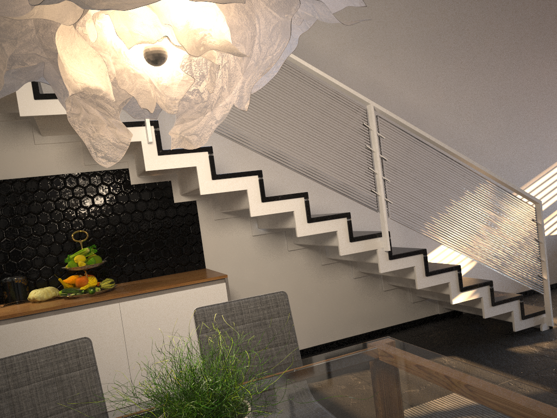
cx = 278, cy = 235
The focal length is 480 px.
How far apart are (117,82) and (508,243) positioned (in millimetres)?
3328

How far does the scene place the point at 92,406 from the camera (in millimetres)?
1719

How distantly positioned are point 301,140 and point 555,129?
143 inches

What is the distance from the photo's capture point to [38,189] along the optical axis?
10.9 feet

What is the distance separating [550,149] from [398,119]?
2851 millimetres

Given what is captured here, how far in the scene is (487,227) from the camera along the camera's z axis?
3620 millimetres

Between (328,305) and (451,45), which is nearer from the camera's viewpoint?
(328,305)

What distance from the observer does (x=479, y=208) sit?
11.8ft

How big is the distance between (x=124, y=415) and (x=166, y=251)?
2.21 m

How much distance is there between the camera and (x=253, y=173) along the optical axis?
2959 mm

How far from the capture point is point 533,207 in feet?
12.5

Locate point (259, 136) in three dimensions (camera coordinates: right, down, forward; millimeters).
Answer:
(-114, -599, 2927)

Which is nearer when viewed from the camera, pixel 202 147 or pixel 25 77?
pixel 25 77

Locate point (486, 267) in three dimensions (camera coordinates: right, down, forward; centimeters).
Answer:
(210, 32, 487)

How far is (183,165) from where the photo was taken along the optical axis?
2808 mm

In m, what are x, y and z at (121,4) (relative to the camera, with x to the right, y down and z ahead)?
(-0.25, -0.37, 0.77)

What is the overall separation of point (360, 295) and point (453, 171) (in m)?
1.40

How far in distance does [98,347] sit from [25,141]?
1.51 m

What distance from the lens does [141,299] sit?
300 centimetres

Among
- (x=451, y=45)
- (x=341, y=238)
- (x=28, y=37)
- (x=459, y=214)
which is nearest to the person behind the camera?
(x=28, y=37)

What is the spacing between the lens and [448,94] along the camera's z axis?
4666 mm

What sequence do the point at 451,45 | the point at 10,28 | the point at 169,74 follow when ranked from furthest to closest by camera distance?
the point at 451,45, the point at 169,74, the point at 10,28

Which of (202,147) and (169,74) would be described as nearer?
(169,74)
